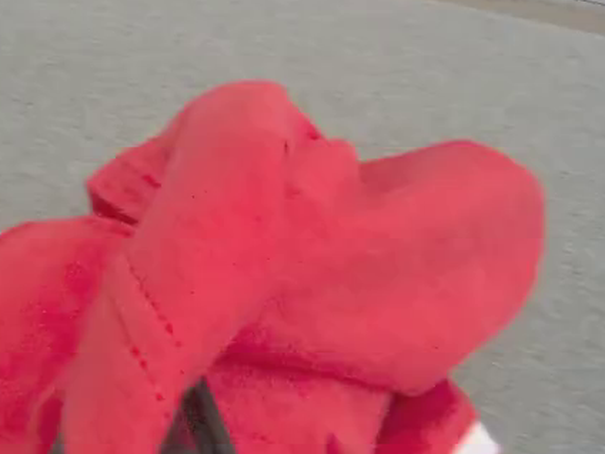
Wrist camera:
**Question:** How far from the camera would you say pixel <183, 27> is?
A) 33.6cm
B) 15.9cm
**Answer:** A

**Question:** the depth at pixel <254, 23>?
A) 132.8cm
B) 67.4cm
C) 17.4cm
D) 34.2cm
**Answer:** D

**Question:** Depth reading at pixel <582, 220>?
A) 11.1cm
B) 43.7cm
C) 27.7cm
D) 17.5cm
**Answer:** C

**Question:** Which object lies further away from the lens, pixel <475, 50> or pixel <571, 274>?
A) pixel <475, 50>
B) pixel <571, 274>
**Answer:** A

